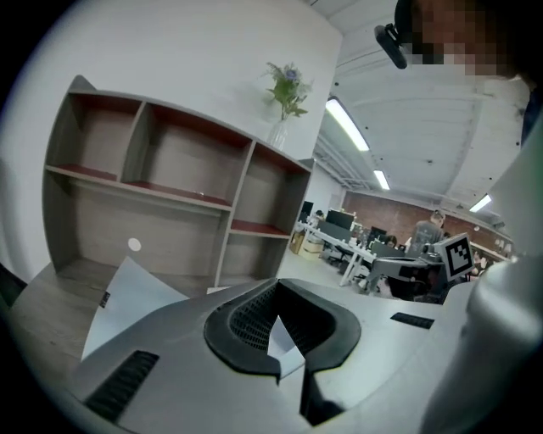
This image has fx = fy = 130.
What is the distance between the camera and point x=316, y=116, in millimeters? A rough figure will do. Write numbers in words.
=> Five hundred sixty-five millimetres
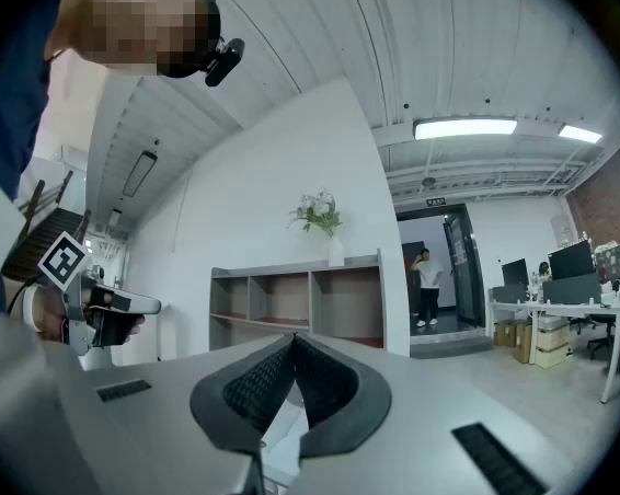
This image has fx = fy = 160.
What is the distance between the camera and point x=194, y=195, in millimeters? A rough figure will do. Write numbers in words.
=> One thousand five hundred nineteen millimetres
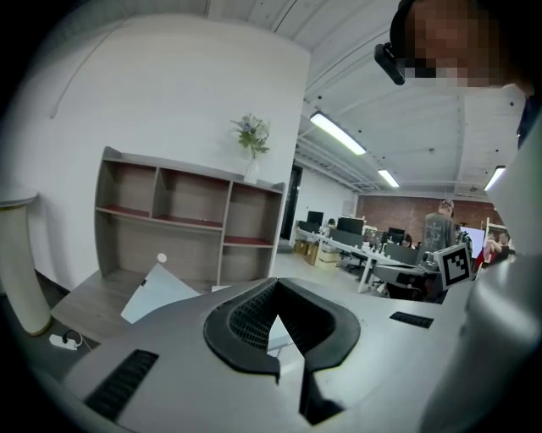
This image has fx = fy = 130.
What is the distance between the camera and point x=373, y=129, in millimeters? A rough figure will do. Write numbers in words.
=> One thousand six hundred ten millimetres
